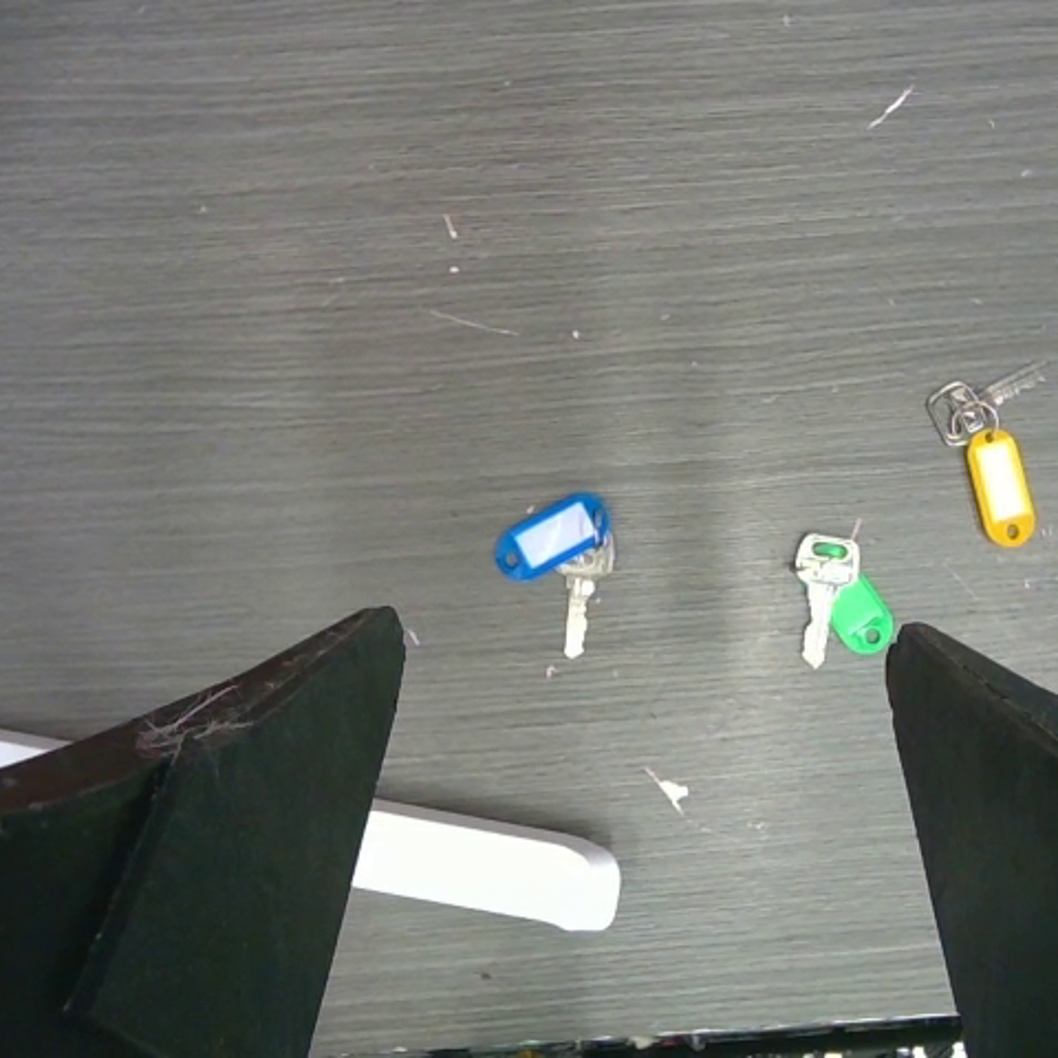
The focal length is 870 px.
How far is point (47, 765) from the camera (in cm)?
8.1
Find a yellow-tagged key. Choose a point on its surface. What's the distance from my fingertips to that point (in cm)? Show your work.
Where the fingertips would meet: pixel (641, 631), depth ≈ 14.9 cm
Yellow-tagged key: pixel (995, 461), depth ≈ 34.5 cm
Ahead = object depth − fingertip depth = 34.5 − 14.9 = 19.6 cm
Right of the fingertips ≈ 13.9 cm
Down from the fingertips ≈ -4.5 cm
Total distance = √(ahead² + right² + down²) = √(19.6² + 13.9² + (-4.5)²) = 24.4 cm
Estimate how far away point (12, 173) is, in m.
0.35
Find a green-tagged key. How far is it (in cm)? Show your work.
Position in the image: (862, 618)
Edges: (838, 635), (885, 604)
Apparent span = √((885 − 838)² + (635 − 604)²) = 56 px
True span ≈ 2.3 cm
Depth = focal length × true span / apparent span = 870 × 2.3 / 56 = 35.7 cm
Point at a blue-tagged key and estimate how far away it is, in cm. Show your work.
Position in the image: (574, 527)
Edges: (500, 564), (605, 509)
Apparent span = √((605 − 500)² + (564 − 509)²) = 119 px
True span ≈ 4.8 cm
Depth = focal length × true span / apparent span = 870 × 4.8 / 119 = 35.1 cm
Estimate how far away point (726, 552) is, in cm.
34.9
